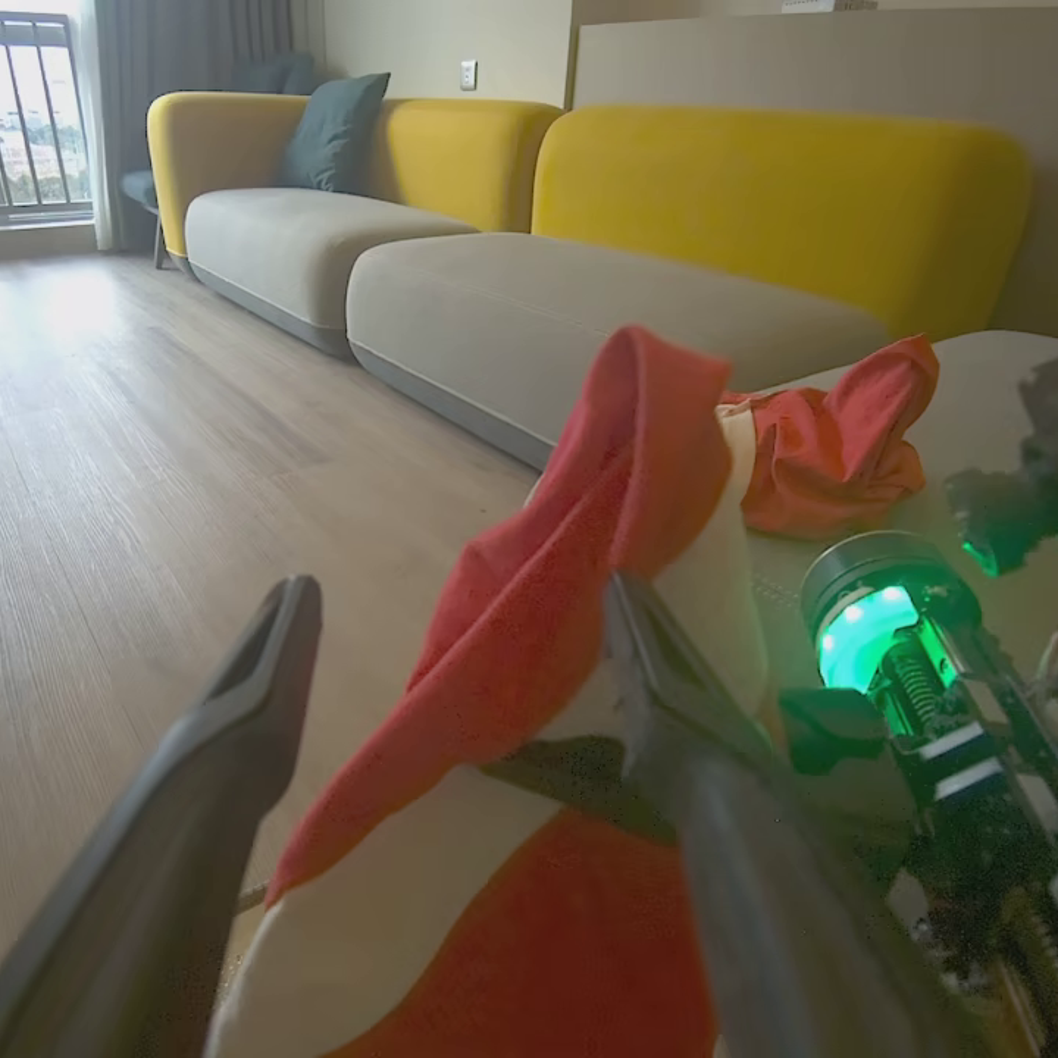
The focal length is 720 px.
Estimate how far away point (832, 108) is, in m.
1.729
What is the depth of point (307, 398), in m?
1.764
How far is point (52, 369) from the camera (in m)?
1.905
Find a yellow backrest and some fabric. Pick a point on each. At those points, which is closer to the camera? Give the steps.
Yellow backrest: at (857, 207), depth ≈ 141.6 cm
Fabric: at (328, 152), depth ≈ 251.0 cm
Comparison: 141.6 < 251.0
Answer: yellow backrest
